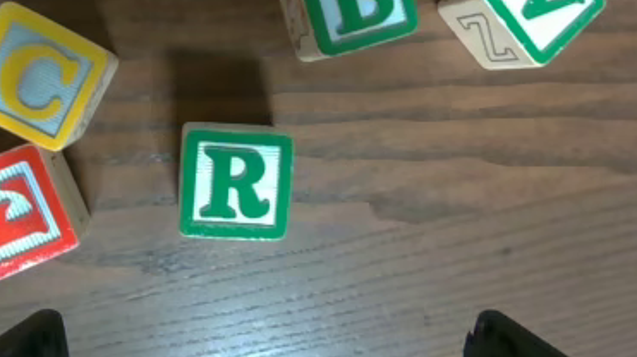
If the gripper were directly over the wooden block at 40,74 but should be over the green-framed cube at 237,155, which way should it shift to correct the error, right or left?
Answer:
right
From the middle of the image, which direction, left or right, should a sideways sweep go so that it reaches the border having never met the wooden block at 40,74?
Answer:
right
Camera's view: is rightward or leftward the way to push the green-framed cube at 237,155 so it ends up touching the red-edged block at 12,211?
Answer:
leftward
Viewed in portrait after an anticlockwise quarter-turn, does the red-edged block at 12,211 lie toward the bottom or top?
Answer:
bottom
